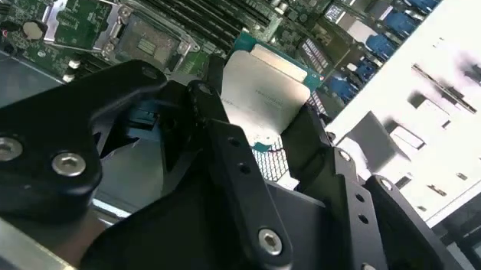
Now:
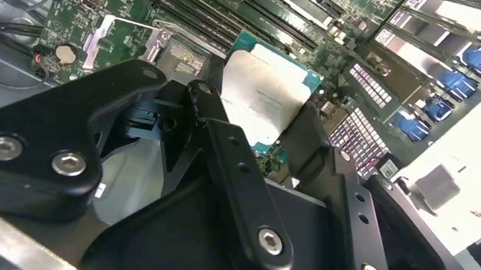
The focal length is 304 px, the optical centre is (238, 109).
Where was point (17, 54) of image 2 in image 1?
out of view
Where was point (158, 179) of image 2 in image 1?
hidden
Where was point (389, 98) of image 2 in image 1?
[326, 64]
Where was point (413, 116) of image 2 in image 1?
[345, 79]
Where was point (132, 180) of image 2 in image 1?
hidden
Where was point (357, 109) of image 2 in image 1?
hidden
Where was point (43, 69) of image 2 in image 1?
[11, 44]
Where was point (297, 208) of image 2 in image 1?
on the gripper
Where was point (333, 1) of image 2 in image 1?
out of view
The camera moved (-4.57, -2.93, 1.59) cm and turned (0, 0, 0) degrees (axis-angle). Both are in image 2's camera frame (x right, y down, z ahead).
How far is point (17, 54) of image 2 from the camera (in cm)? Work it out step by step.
Match in image 1: out of view, so can't triangulate
Estimated depth ≈ 33.2 cm
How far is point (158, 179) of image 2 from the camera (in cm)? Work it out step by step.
Match in image 1: hidden, so can't triangulate
Estimated depth ≈ 31.7 cm
